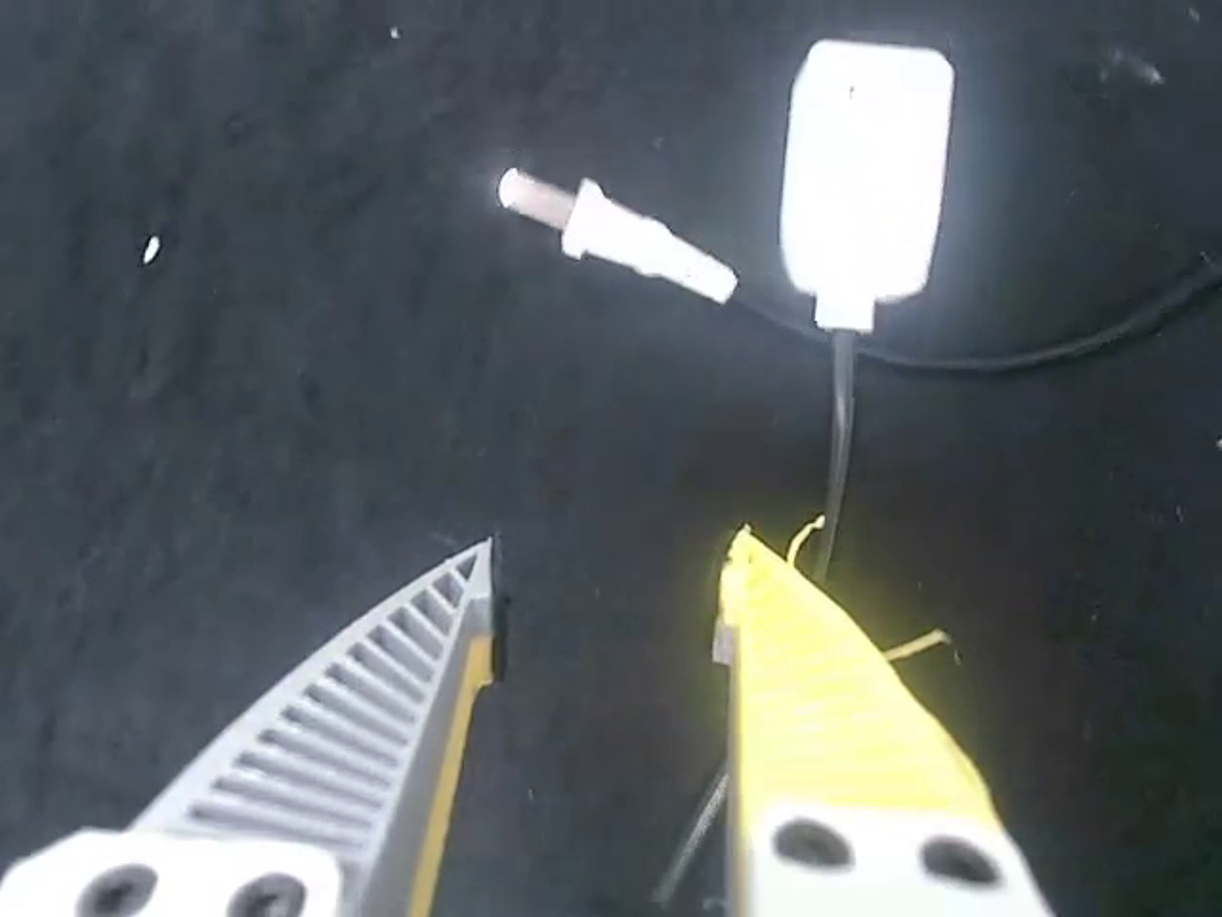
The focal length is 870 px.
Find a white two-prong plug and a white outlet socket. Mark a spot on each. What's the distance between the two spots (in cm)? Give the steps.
White two-prong plug: at (615, 230), depth ~ 20.0 cm
White outlet socket: at (869, 169), depth ~ 18.4 cm
Offset in the image plane ~ 5.4 cm
Depth offset = 20.0 - 18.4 = 1.6 cm
Total distance = sqrt(offset in the image plane**2 + depth offset**2) = sqrt(5.4**2 + 1.6**2) = 5.6 cm
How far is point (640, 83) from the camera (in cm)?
20.4
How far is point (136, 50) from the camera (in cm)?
20.6
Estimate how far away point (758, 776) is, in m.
0.086
